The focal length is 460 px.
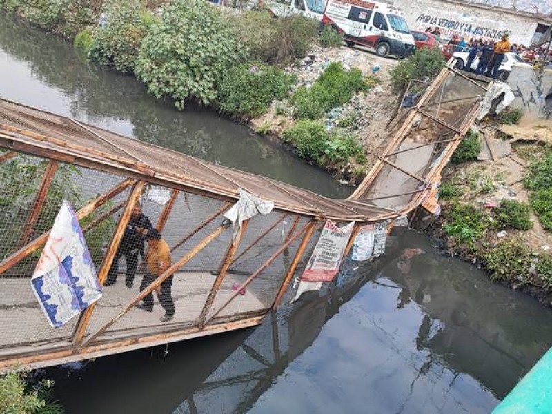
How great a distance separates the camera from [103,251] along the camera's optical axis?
589 centimetres

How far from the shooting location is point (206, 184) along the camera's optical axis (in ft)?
15.6

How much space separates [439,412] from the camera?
6.55m

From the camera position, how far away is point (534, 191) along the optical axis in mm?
11711

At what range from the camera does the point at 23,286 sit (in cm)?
514

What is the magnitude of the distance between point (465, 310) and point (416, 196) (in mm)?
2880

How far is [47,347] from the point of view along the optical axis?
438 centimetres

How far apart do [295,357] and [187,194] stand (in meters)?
2.99

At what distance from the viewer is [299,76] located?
18.0m

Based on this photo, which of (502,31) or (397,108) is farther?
(502,31)

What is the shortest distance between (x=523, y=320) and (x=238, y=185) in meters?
7.15

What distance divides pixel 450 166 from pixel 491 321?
520 centimetres

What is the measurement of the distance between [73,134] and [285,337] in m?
4.35

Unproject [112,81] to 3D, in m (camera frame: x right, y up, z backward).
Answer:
(-6.84, 5.23, -19.36)

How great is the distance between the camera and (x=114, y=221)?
6102mm

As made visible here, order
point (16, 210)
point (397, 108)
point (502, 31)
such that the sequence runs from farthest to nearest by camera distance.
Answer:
point (502, 31) > point (397, 108) > point (16, 210)

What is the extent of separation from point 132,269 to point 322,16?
1925cm

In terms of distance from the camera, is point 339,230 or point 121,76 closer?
point 339,230

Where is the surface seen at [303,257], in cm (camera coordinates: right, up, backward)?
(44, -79, -728)

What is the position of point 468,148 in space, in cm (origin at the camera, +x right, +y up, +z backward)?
(536, 164, -1289)

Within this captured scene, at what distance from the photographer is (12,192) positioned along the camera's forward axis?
17.4ft

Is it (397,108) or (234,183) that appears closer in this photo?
(234,183)

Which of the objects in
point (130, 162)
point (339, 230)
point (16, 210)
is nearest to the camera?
point (130, 162)
